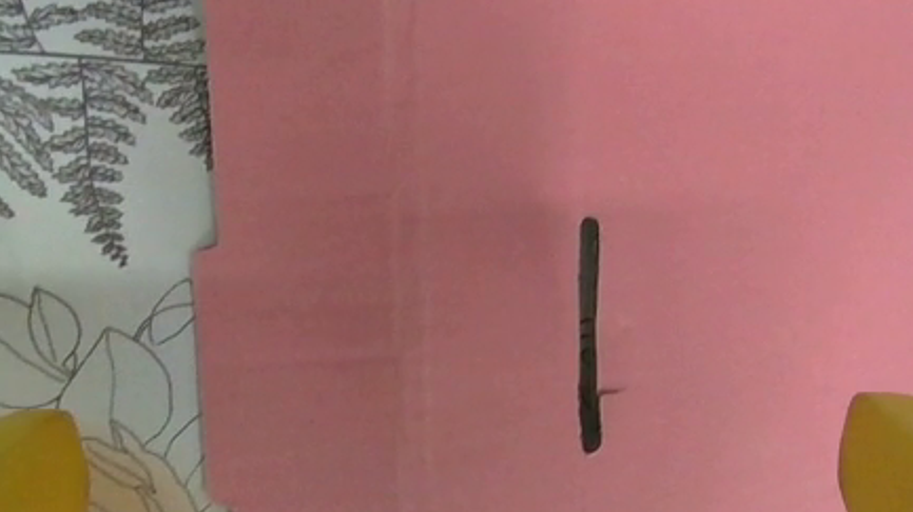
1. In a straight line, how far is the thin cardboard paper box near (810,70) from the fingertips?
Approximately 0.102m
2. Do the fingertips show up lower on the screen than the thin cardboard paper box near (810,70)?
Yes
